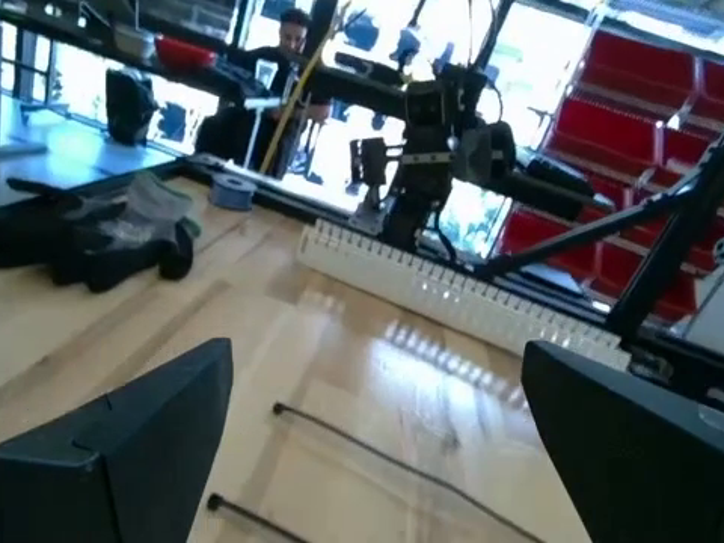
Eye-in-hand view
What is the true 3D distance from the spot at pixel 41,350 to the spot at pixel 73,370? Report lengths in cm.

approximately 3.1 centimeters

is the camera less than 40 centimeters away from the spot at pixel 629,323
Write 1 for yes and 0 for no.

0

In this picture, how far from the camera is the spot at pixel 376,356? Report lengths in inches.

approximately 18.6 inches

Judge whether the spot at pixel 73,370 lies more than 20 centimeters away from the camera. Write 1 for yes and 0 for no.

1

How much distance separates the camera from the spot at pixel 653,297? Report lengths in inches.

approximately 29.0 inches

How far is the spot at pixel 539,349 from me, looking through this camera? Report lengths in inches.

approximately 4.0 inches

